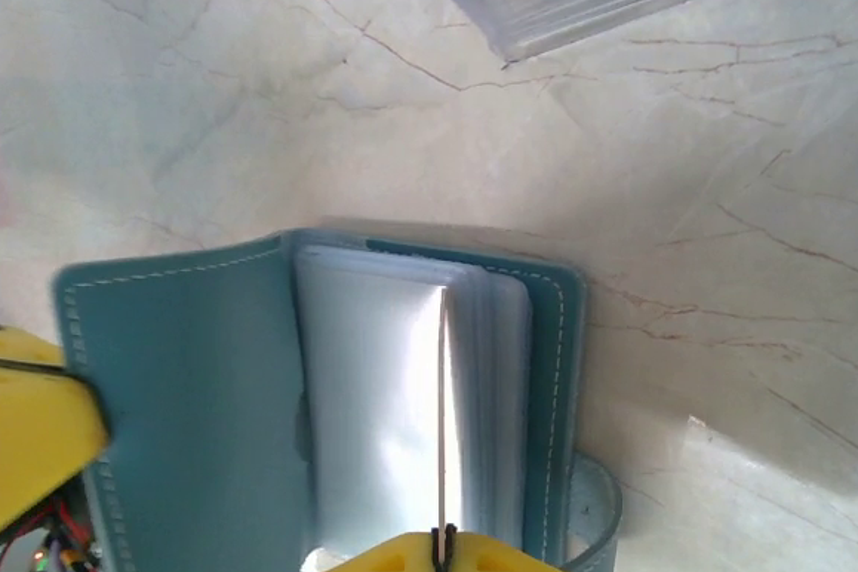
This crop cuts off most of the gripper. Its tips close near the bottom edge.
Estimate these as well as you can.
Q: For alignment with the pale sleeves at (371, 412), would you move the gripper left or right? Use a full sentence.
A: In the photo, the pale sleeves at (371, 412) are found to the left of the gripper.
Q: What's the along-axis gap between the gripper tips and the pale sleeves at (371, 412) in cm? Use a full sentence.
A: The pale sleeves at (371, 412) lie ahead of the gripper tips, along the gripper axis, by 5.6cm.
